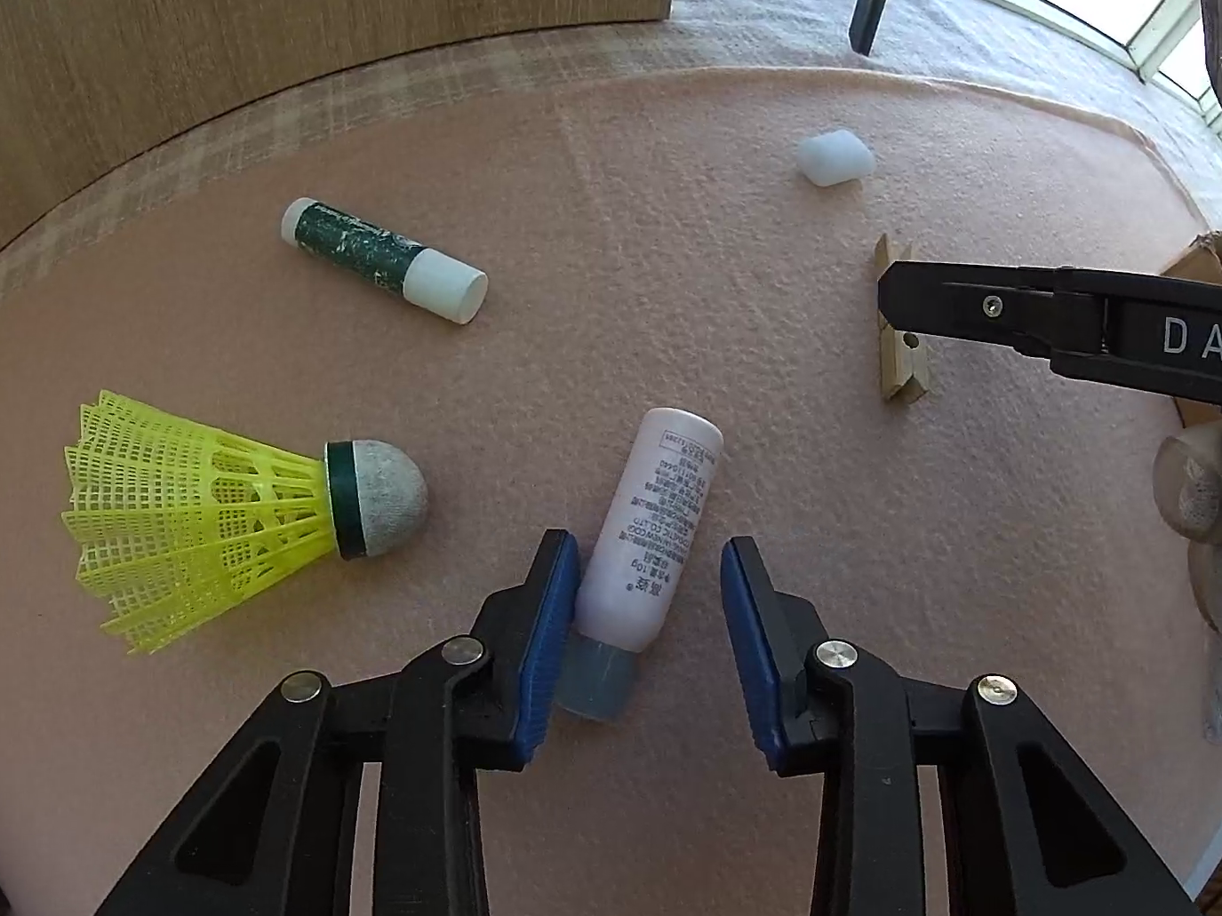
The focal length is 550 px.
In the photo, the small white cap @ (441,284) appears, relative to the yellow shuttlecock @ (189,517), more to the right.
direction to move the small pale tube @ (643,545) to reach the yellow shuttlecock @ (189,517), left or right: left
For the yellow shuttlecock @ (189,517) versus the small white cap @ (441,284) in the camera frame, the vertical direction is down.
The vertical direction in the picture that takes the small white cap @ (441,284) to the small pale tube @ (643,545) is down.
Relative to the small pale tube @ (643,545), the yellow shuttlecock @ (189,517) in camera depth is closer.
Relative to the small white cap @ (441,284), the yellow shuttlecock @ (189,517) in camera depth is closer.
